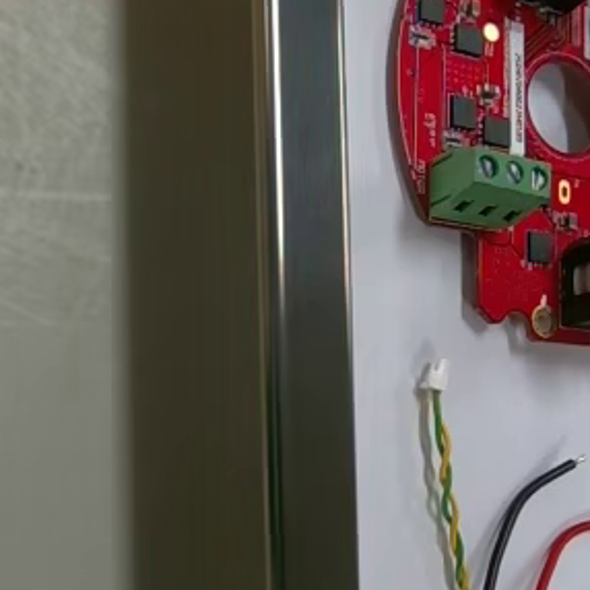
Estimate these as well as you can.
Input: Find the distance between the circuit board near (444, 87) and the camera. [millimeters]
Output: 149mm
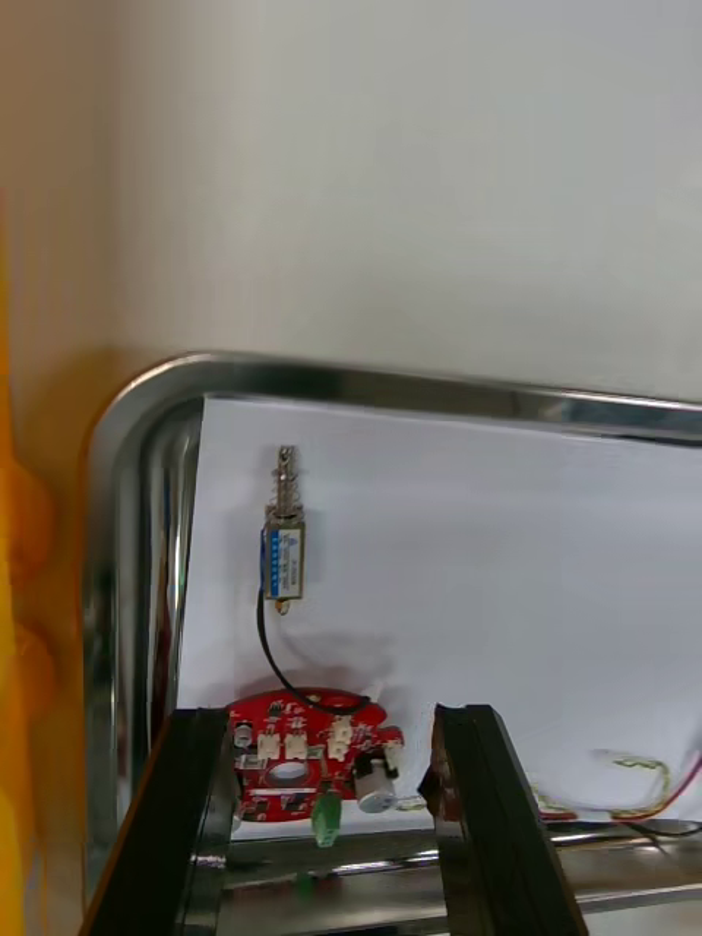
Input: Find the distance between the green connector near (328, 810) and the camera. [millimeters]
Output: 246mm
